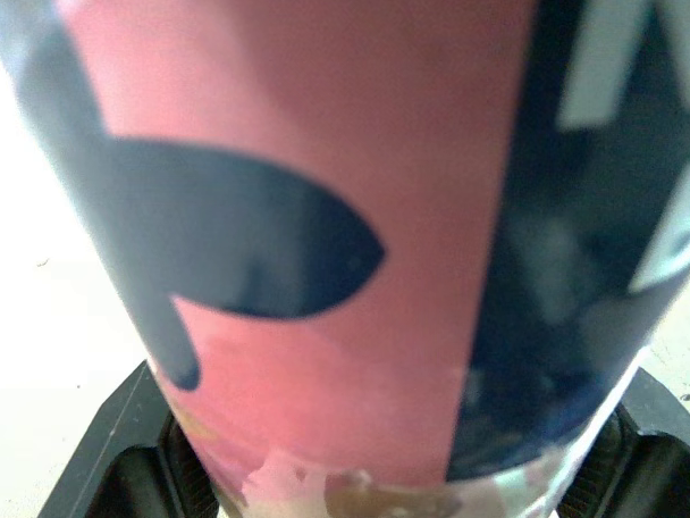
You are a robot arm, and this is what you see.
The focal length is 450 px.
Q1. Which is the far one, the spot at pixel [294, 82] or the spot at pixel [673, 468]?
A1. the spot at pixel [673, 468]

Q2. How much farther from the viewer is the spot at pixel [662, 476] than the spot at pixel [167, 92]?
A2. 2.7 centimetres

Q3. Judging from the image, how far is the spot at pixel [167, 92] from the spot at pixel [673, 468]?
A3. 7.5 centimetres

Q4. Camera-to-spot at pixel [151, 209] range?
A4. 3.9 centimetres

